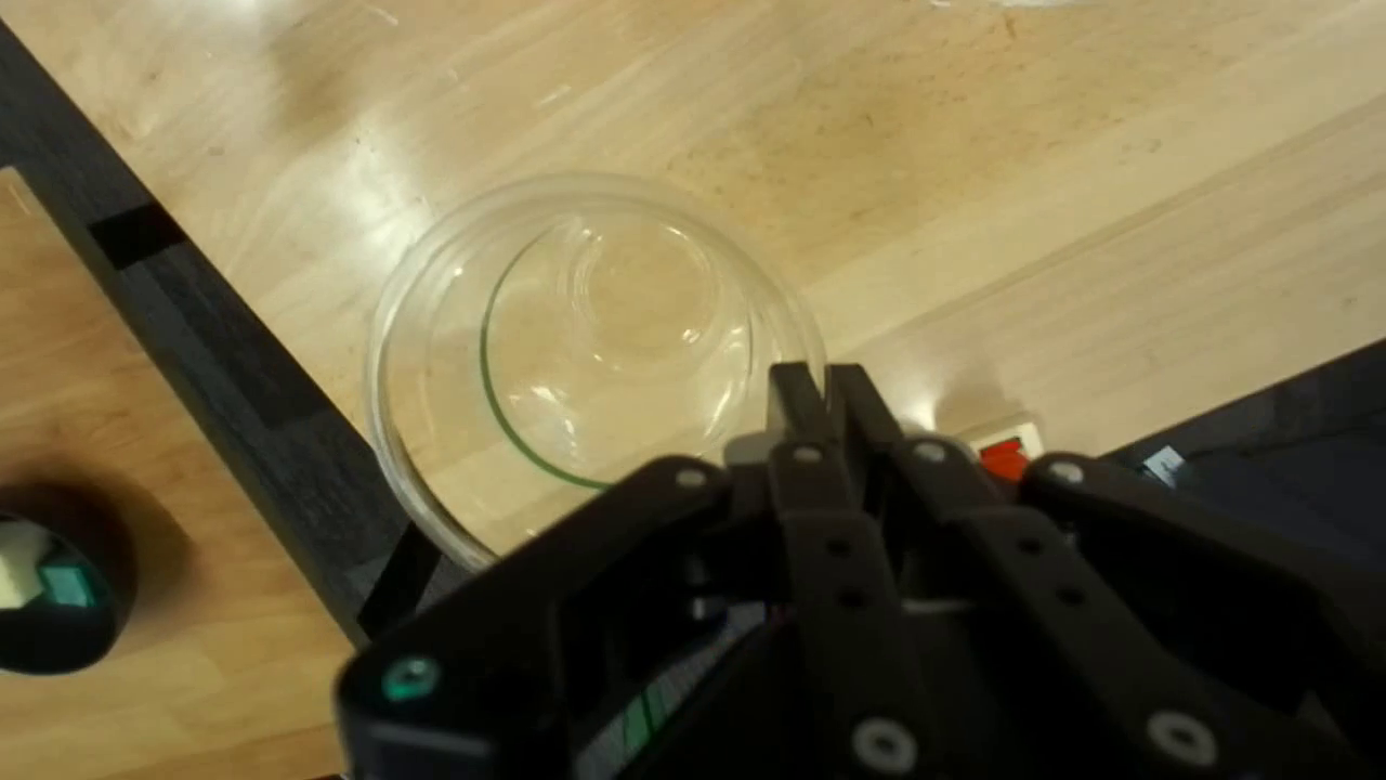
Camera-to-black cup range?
64.4 cm.
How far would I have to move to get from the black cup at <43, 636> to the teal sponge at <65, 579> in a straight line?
5.1 cm.
